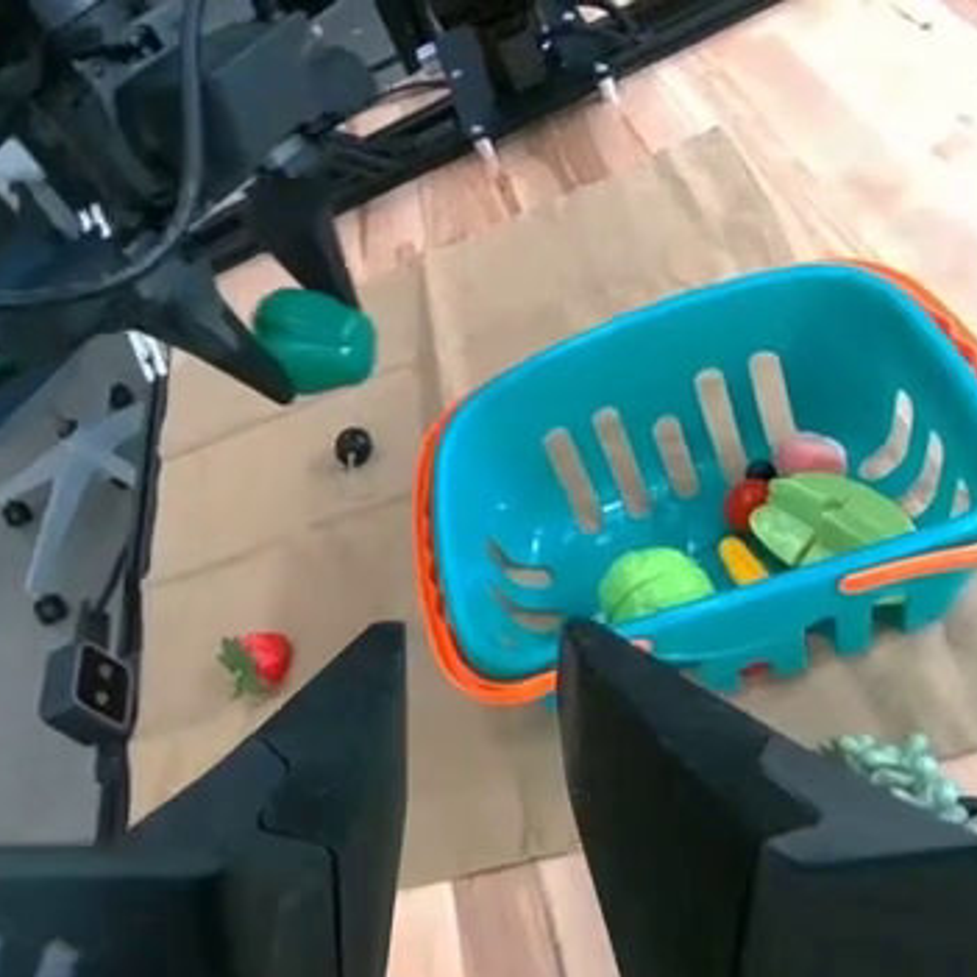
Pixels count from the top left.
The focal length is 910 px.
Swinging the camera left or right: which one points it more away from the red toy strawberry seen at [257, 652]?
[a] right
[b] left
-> [a] right
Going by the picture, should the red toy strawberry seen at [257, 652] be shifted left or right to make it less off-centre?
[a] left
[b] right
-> [b] right
